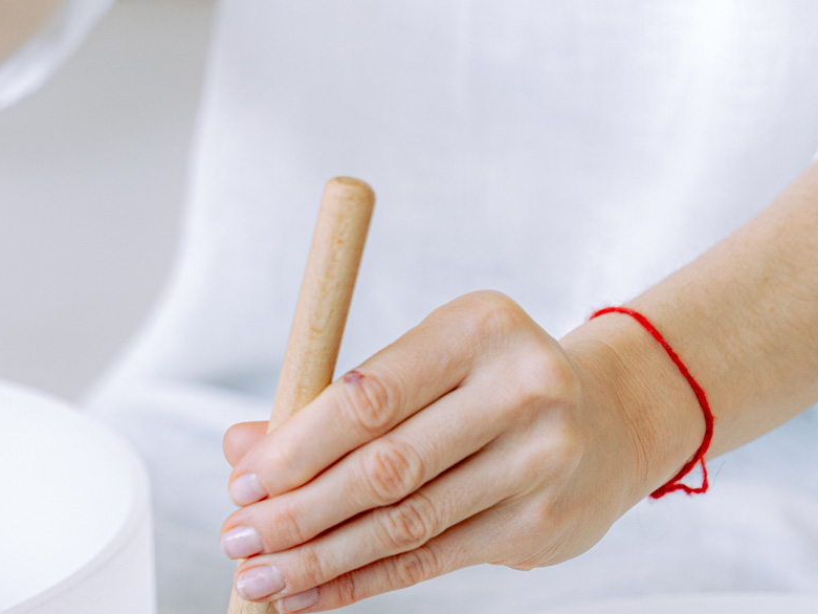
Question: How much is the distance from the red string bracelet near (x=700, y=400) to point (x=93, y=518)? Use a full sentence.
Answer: In the real scene, the red string bracelet near (x=700, y=400) and point (x=93, y=518) are separated by 24.9 cm, point to point.

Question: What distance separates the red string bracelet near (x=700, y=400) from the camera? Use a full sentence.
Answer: The red string bracelet near (x=700, y=400) is at a depth of 60.2 cm.

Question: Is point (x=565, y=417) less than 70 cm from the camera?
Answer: yes

